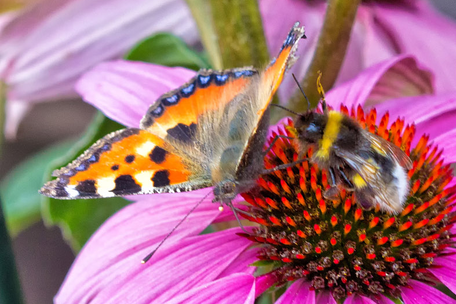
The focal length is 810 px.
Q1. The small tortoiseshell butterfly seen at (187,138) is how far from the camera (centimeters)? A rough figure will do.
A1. 14 cm from the camera.

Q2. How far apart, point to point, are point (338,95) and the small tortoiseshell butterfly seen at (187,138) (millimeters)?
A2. Roughly 29 mm in a straight line.

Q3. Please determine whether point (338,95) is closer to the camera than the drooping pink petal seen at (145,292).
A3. no

